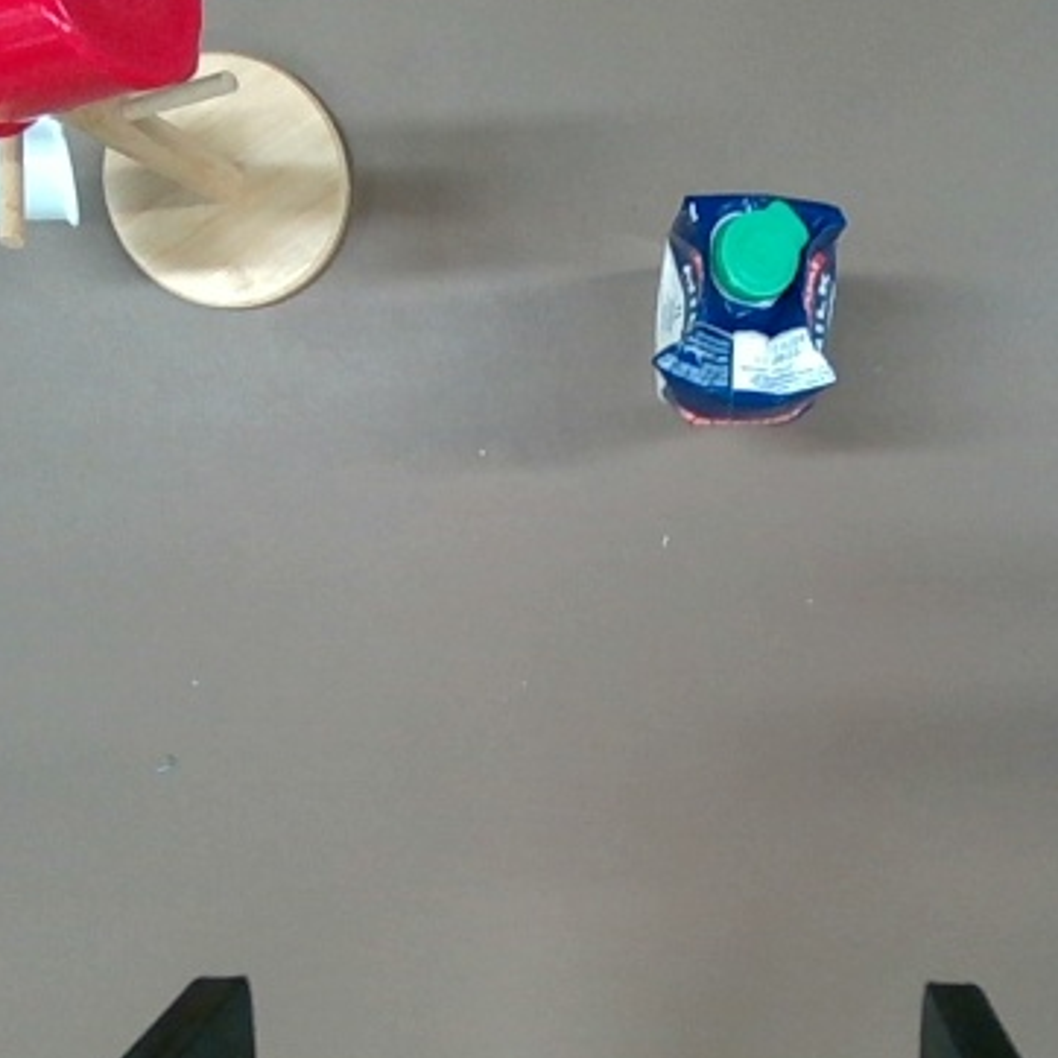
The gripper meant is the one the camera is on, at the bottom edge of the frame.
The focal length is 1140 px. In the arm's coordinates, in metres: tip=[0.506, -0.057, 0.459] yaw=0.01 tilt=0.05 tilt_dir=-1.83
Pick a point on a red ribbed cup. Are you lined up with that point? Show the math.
Red ribbed cup: at (7, 4)
Going straight down, the gripper lands at: (650, 624)
Offset right in the image ≈ -0.156 m
Offset up in the image ≈ 0.207 m
Image right, in the arm's axes = (cos(yaw), sin(yaw)) = (cos(0.01), sin(0.01)) = (1.000, 0.010)
Image up, in the arm's axes = (-sin(yaw), cos(yaw)) = (-0.010, 1.000)
Move = offset right × image right + offset up × image up = -0.156 × (1.000, 0.010) + 0.207 × (-0.010, 1.000) = (-0.158, 0.205) m
Goal = tip + move = (0.506, -0.057) + (-0.158, 0.205) = (0.348, 0.148) m
Distance to move = √((-0.158)² + 0.205²) = 0.259 m
Lined up (within 0.02 m)? 0.259 ≥ 0.02, so no
